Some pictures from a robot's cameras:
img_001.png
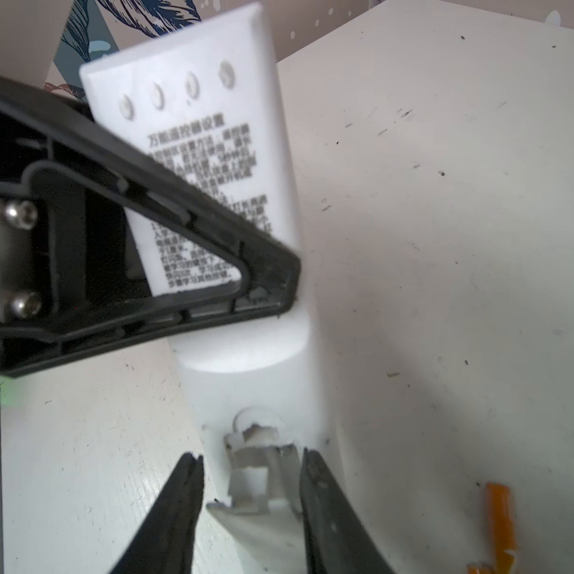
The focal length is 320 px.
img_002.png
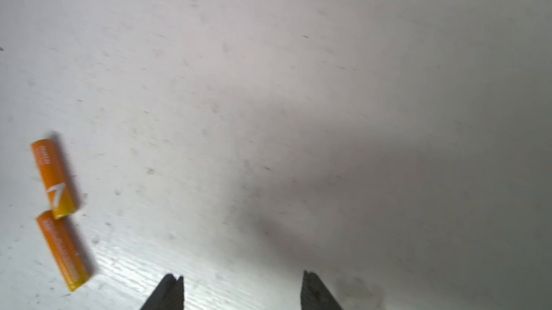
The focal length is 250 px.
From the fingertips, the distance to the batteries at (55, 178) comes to 11.7 centimeters.
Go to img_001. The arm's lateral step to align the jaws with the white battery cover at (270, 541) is 0.8 centimeters to the right.
